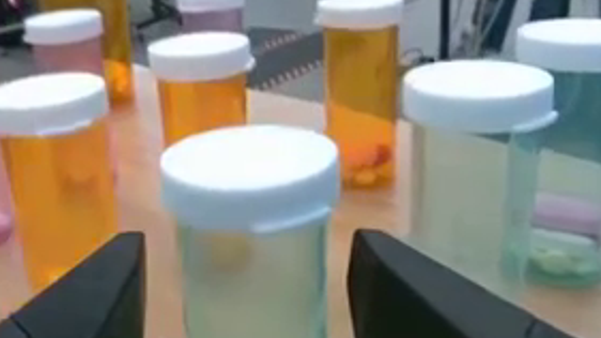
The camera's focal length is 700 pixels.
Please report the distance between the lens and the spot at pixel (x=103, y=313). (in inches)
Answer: About 3.0 inches
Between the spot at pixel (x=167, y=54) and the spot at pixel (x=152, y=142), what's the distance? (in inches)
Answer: About 4.8 inches
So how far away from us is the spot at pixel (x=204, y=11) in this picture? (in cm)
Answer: About 25.9 centimeters
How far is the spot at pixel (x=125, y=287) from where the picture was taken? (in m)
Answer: About 0.084 meters
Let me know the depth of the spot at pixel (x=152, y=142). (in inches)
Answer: About 11.4 inches
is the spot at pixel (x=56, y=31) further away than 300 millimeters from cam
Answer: No
